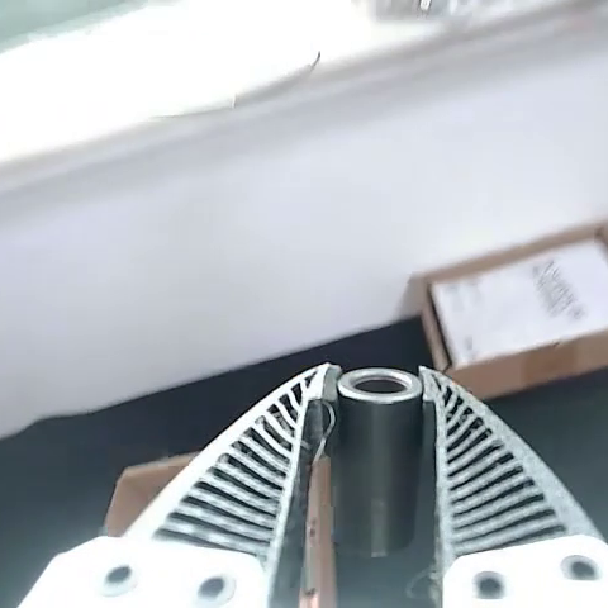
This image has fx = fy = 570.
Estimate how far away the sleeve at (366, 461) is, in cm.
12.4
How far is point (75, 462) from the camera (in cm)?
52.5
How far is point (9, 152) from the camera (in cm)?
38.3
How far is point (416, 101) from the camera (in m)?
0.400
